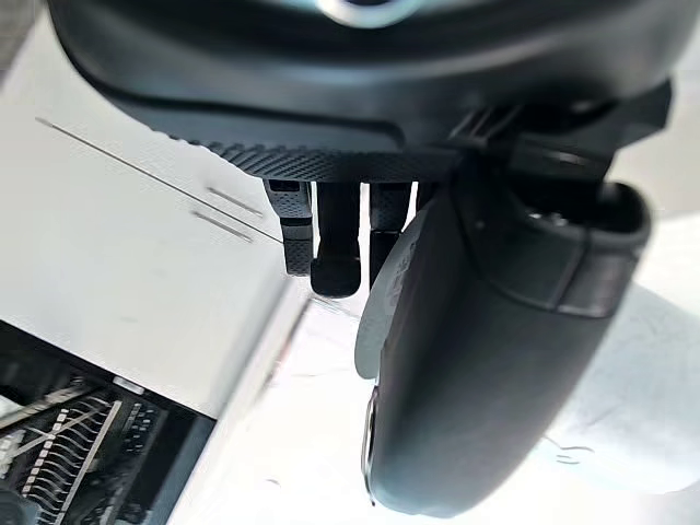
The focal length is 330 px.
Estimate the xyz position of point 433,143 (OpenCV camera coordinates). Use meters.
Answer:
(0.011, -0.021, 0.051)

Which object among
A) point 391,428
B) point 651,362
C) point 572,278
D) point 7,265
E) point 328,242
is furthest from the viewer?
point 7,265

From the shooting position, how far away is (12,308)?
2.202 feet

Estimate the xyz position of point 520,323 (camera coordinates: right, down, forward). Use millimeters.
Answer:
(21, 6, 44)

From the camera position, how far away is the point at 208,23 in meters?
0.037

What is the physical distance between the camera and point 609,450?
0.314 ft

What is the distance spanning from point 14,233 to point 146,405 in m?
0.456

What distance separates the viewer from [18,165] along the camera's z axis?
672 mm

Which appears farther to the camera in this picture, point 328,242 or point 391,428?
point 328,242

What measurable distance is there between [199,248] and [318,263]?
0.650 m

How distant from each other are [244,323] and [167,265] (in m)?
0.203

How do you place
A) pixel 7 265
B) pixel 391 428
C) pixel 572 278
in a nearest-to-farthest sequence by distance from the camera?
pixel 572 278 < pixel 391 428 < pixel 7 265

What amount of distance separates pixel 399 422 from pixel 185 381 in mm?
769

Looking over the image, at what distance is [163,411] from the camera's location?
694 millimetres

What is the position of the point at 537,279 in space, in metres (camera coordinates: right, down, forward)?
(0.022, 0.000, 0.041)

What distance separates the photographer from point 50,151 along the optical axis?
26.70 inches

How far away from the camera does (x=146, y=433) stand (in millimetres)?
692

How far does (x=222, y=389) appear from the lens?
0.702 metres

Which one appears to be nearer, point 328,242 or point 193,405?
point 328,242

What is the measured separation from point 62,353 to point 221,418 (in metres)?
0.362

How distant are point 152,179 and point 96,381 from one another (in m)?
0.444

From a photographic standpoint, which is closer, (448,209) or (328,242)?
(448,209)

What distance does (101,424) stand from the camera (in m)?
0.687
